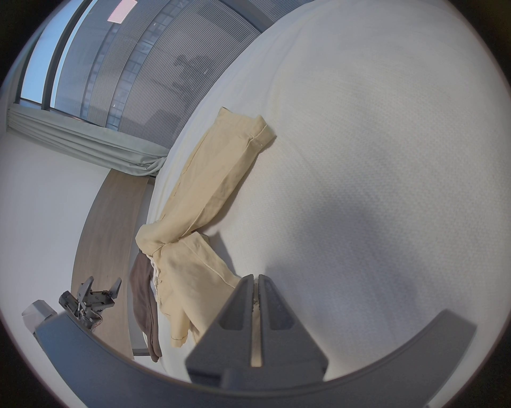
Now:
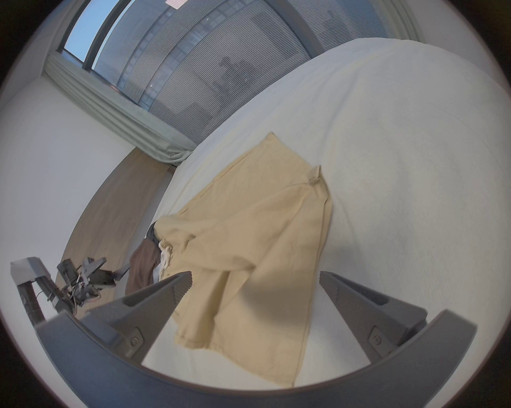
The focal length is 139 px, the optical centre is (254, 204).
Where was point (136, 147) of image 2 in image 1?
[112, 168]
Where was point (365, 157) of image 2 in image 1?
[311, 87]
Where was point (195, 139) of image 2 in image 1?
[167, 143]
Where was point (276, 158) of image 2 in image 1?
[226, 129]
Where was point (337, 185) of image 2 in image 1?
[283, 125]
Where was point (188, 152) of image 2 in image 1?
[162, 159]
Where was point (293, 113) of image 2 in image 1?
[242, 83]
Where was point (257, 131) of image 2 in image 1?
[213, 113]
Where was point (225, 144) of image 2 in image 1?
[189, 138]
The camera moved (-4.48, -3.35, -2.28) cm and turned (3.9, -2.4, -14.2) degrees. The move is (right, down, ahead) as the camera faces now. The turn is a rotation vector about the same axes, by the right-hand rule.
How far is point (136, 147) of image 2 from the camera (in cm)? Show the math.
In image 1: (112, 168)
Lens distortion: too large to triangulate
Estimated depth ≈ 97.8 cm
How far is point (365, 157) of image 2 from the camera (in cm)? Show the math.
In image 1: (311, 87)
Lens distortion: too large to triangulate
Estimated depth ≈ 12.8 cm
